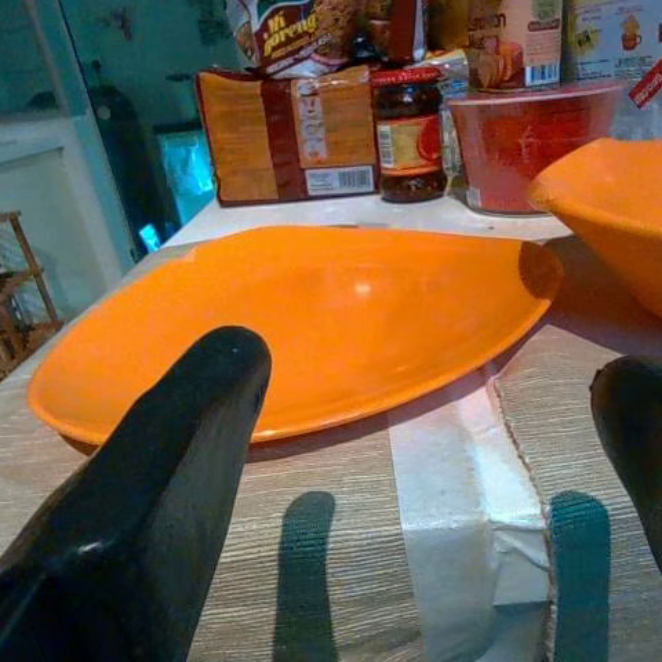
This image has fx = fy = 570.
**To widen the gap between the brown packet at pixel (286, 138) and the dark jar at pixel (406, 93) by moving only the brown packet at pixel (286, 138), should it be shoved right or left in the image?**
Left

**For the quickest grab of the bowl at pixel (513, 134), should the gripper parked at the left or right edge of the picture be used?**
Right

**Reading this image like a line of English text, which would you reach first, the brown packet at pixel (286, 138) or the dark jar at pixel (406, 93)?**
The brown packet

